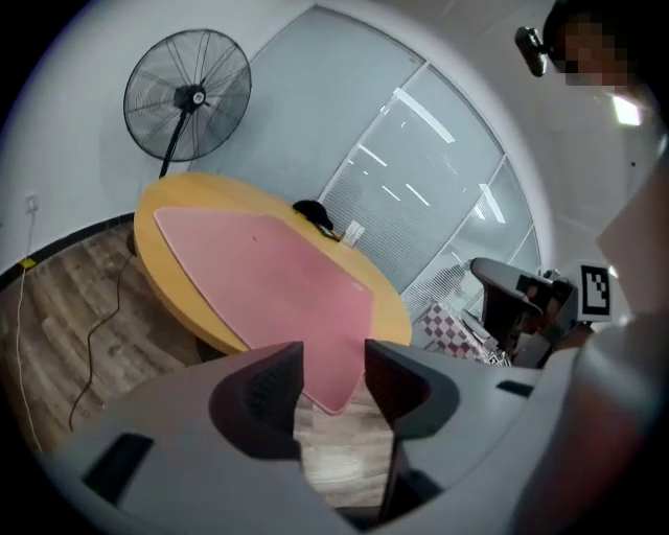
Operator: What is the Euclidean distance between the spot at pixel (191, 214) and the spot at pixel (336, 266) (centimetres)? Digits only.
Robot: 39.1
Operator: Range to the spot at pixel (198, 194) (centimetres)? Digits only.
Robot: 30.6
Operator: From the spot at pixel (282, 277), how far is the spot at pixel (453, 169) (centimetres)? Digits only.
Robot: 144.7
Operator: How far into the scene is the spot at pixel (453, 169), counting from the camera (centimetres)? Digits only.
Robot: 94.0
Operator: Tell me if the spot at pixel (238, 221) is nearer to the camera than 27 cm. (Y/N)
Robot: N
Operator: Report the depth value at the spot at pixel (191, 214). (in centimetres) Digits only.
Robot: 23.3
